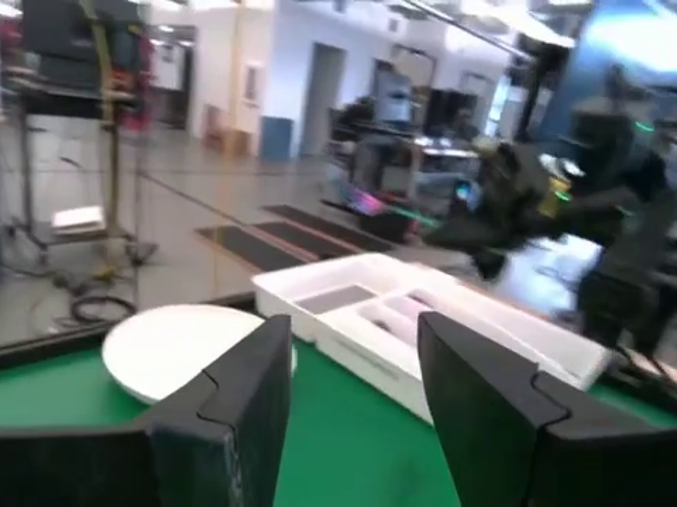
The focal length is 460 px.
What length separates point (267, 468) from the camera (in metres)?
0.080

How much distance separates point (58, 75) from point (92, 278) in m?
1.101

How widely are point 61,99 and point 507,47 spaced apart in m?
4.606

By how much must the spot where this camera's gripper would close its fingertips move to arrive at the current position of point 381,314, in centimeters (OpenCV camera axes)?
(5.2, 6.1, 50.1)

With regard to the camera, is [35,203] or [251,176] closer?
[35,203]

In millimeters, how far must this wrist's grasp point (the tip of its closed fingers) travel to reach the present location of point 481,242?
371

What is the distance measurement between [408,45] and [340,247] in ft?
10.335

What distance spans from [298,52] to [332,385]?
598.8 centimetres

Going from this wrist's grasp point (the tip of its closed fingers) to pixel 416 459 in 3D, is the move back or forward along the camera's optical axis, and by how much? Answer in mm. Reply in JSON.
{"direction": "forward", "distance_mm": 301}

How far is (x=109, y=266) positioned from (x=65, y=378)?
2456mm

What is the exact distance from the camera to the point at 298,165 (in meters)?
6.214

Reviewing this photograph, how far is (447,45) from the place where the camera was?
5.331 metres

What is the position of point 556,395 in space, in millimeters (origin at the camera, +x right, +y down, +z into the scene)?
(32, 21, 68)

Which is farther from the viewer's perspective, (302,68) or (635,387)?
(302,68)

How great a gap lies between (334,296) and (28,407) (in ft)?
1.420

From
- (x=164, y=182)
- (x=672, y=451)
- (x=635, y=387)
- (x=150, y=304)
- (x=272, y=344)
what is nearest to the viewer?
(x=672, y=451)

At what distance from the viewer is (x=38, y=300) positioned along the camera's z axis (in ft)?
7.035

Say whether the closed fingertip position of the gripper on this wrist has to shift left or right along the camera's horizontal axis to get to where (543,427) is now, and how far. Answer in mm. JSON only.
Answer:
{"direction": "right", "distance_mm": 22}

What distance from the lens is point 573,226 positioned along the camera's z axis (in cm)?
46.1

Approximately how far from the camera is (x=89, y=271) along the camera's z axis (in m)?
2.548

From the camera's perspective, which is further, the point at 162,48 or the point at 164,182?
the point at 162,48

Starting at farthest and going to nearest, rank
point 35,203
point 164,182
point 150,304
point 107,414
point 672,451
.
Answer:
point 164,182, point 35,203, point 150,304, point 107,414, point 672,451

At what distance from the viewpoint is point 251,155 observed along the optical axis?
6.089 meters

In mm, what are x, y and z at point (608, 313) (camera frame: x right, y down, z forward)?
(355, 79, 619)

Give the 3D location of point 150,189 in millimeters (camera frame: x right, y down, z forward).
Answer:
(-1848, -629, 4378)

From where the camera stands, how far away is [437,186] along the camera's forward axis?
524.6 centimetres

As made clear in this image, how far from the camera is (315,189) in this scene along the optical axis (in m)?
5.603
